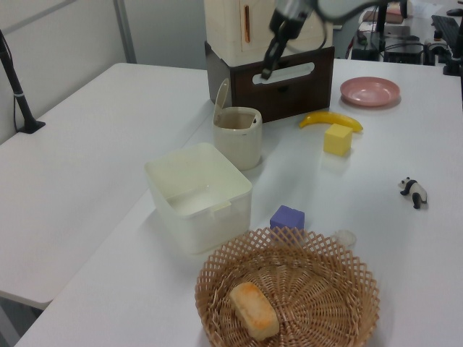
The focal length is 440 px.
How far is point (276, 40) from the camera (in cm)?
101.8
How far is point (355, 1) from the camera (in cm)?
82.1
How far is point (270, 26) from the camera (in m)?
1.02
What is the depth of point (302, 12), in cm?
96.0
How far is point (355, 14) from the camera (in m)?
0.84
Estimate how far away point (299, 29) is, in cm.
100.3
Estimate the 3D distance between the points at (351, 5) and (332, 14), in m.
0.04
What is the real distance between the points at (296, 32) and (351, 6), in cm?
19.3
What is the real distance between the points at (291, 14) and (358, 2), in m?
0.18
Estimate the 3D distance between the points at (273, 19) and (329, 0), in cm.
19.8
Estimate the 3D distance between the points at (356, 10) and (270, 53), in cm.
23.4
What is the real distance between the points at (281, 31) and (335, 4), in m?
0.19
